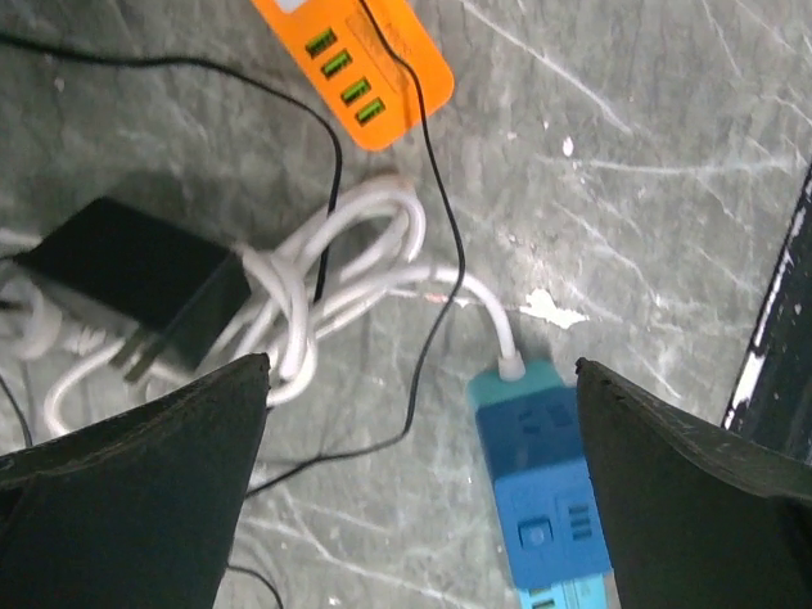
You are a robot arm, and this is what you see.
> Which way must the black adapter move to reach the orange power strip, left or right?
right
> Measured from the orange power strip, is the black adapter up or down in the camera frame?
down
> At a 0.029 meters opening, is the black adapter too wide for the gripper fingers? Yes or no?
yes
